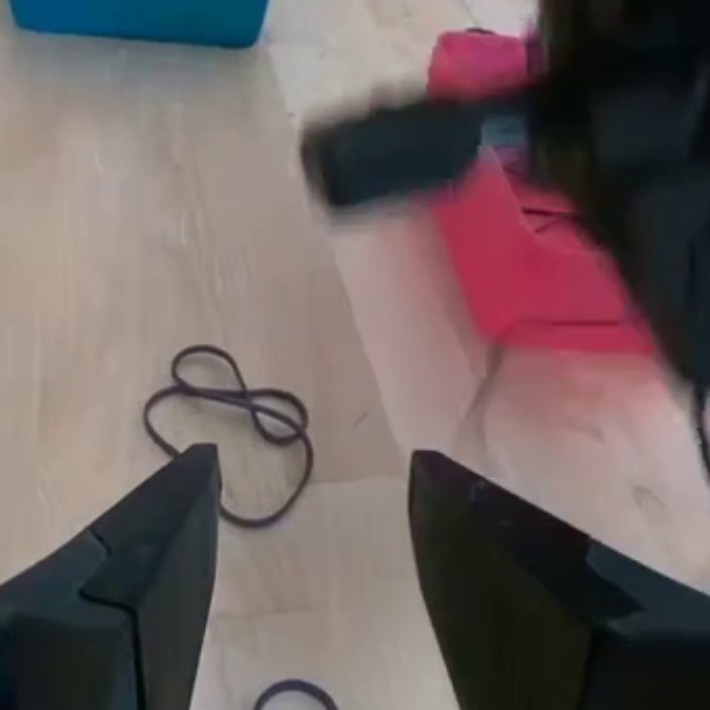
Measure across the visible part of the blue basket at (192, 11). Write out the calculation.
Actual span ≈ 16.6 cm
Edges: (13, 13), (264, 13)
Apparent span = 264 - 13 = 251 px
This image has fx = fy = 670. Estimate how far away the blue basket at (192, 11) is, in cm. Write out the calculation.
Distance = focal length × actual span / apparent span = 670 × 16.6 / 251 = 44.3 cm
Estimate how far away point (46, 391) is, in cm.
27.0
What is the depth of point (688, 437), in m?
0.30
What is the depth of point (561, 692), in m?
0.06
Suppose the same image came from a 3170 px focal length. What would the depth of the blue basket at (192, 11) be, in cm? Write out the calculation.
Distance = focal length × actual span / apparent span = 3170 × 16.6 / 251 = 209.6 cm
